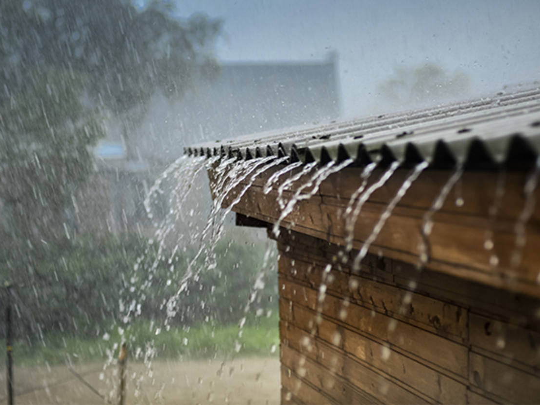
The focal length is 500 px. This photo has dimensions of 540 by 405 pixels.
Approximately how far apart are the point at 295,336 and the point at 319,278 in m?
0.66

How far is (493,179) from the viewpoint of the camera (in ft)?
3.87

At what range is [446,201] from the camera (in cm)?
134

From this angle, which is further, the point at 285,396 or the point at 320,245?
the point at 285,396

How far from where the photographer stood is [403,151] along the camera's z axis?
1345mm

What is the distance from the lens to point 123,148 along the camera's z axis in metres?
20.7

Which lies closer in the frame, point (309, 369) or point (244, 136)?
point (309, 369)

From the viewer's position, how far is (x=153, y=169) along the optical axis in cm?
2157

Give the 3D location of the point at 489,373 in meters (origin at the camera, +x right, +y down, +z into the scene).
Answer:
(0.84, 0.66, 1.91)

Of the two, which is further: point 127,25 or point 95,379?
point 127,25

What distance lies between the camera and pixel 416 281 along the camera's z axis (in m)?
2.25

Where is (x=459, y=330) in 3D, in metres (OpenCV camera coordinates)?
(0.78, 0.53, 2.05)

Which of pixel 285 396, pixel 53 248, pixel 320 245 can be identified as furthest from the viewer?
pixel 53 248

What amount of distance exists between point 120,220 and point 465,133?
64.2 feet

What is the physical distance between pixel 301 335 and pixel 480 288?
6.05 feet

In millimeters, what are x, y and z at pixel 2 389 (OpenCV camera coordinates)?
(-6070, 4243, 11259)

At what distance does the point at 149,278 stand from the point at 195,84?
1072cm

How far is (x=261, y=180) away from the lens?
2777 mm

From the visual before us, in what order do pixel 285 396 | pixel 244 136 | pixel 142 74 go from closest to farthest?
pixel 285 396 < pixel 244 136 < pixel 142 74

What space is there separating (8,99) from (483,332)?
18332 millimetres

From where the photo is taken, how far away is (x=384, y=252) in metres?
1.64

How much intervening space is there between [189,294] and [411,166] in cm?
1705

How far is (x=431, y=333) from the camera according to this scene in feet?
7.27
